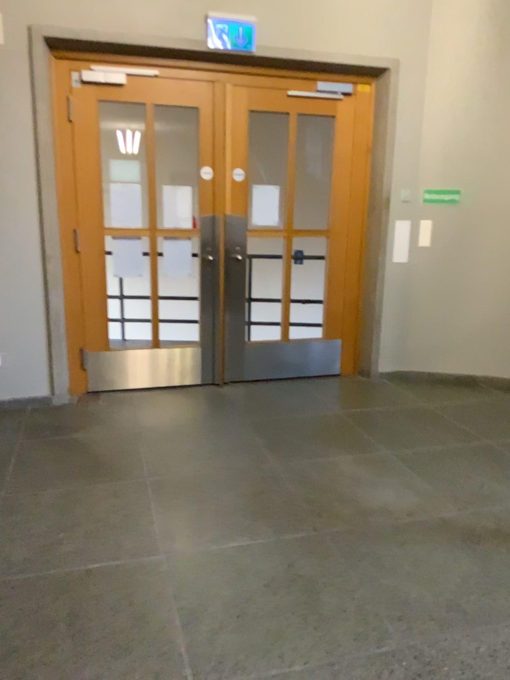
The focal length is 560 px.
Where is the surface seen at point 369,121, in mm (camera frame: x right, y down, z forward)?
(874, -1661, 4266)

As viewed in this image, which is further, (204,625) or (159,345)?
(159,345)

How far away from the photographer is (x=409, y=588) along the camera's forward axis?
211 cm

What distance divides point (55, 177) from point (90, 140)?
41 centimetres

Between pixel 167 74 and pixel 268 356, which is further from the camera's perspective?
pixel 268 356

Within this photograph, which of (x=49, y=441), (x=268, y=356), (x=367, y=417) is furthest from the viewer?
(x=268, y=356)

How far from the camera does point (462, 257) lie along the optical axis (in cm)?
449

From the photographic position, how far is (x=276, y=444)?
3.39m

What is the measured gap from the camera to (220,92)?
4.02 metres

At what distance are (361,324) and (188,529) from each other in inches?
104

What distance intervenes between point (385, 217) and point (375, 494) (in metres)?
2.37

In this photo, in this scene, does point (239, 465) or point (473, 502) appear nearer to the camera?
point (473, 502)

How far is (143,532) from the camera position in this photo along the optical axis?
8.01 ft

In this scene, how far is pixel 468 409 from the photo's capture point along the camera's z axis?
13.3 ft

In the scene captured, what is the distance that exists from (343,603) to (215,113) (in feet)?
10.9

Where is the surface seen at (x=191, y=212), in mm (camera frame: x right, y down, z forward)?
(-476, -952, 4186)

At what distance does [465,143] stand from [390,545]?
3227 mm

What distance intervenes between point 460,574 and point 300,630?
0.72 m

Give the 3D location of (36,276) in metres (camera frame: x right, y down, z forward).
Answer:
(-1.47, -0.43, 3.79)

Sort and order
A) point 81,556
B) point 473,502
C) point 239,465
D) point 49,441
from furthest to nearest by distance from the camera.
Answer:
point 49,441 > point 239,465 > point 473,502 > point 81,556

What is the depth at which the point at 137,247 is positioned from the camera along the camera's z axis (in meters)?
4.14

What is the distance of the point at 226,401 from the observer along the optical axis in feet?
13.6

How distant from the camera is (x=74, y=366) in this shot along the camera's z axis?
407 centimetres
